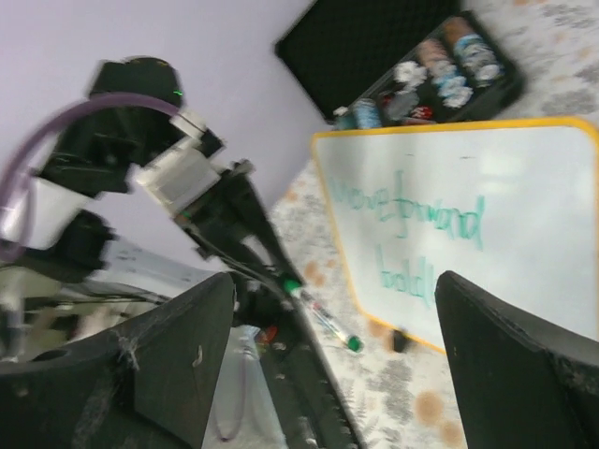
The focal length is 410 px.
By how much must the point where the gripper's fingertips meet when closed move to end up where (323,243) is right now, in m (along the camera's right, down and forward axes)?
(0.035, 0.018, 0.643)

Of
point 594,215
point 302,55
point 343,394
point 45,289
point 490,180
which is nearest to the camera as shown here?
point 594,215

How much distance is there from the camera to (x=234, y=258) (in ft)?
1.176

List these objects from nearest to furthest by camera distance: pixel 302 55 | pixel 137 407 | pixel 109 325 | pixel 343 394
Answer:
1. pixel 137 407
2. pixel 343 394
3. pixel 302 55
4. pixel 109 325

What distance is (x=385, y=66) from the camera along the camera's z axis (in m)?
0.758

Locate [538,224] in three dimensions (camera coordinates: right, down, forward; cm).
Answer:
(19.0, 0.0, 30.3)

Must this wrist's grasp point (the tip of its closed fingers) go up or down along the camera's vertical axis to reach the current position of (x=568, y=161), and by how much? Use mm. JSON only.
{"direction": "up", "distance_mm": 64}

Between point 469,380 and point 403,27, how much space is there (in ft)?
2.466

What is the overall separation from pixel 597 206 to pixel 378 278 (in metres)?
0.300

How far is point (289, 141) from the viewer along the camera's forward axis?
972mm

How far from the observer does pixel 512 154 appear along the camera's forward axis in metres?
0.299

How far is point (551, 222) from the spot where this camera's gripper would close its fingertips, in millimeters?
233

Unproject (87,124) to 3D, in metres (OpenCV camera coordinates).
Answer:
(-0.188, -0.089, 0.380)

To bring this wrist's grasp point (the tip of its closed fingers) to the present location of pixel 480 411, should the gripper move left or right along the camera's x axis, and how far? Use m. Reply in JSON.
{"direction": "right", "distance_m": 0.033}

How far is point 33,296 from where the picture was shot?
3.191 feet

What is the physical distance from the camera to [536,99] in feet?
1.793

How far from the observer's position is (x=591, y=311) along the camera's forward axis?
29.5cm

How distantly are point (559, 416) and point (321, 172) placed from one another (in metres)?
0.486

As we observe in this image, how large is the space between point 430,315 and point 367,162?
196 millimetres

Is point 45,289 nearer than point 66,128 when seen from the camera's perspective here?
No

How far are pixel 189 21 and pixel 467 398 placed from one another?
2.741ft

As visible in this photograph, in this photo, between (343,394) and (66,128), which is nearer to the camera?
(66,128)

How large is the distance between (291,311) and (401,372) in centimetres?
28.3

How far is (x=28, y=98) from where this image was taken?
773mm

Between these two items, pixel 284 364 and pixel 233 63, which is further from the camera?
pixel 233 63

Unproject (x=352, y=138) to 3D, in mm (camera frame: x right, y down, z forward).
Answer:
(61, -97, 456)

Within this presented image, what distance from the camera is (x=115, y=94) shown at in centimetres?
31.8
